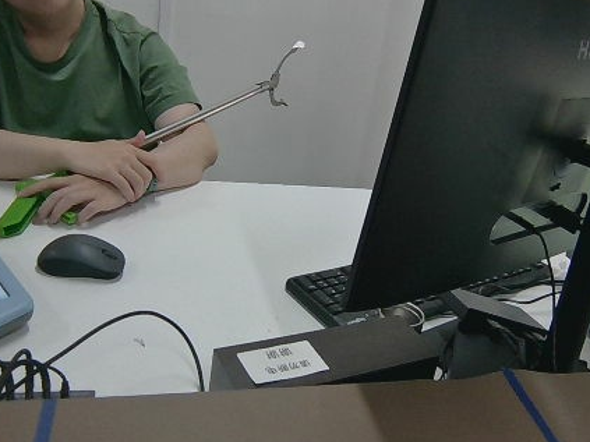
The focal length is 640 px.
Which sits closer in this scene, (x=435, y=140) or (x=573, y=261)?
(x=435, y=140)

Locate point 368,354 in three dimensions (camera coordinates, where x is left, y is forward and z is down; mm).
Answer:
(-77, 671, 139)

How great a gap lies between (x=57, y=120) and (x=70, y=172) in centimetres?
28.6

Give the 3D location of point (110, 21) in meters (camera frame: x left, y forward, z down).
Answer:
(0.362, 1.285, -0.394)

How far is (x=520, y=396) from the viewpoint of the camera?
57.8 cm

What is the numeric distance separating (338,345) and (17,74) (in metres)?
0.883

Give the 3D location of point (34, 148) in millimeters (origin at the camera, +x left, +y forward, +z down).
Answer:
(407, 1035, -114)

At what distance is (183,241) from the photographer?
38.49 inches

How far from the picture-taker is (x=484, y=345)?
29.85 inches

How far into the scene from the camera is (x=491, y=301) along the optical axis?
0.836m

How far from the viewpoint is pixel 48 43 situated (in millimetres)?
1224

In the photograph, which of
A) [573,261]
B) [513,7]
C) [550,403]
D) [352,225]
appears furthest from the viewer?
[352,225]

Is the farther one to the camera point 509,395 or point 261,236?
point 261,236

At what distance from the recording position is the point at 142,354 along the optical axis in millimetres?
732

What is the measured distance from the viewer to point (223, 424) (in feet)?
1.663

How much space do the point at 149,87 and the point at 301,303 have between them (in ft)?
2.043

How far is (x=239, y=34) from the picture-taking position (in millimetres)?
2285

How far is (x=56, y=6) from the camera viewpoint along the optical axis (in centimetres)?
113.3

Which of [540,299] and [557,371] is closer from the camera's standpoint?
[557,371]

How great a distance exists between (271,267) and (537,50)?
50.5cm

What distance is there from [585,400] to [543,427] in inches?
2.76

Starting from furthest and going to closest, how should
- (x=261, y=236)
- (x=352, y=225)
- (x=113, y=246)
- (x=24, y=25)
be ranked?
(x=24, y=25)
(x=352, y=225)
(x=261, y=236)
(x=113, y=246)

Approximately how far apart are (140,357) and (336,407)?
0.277m
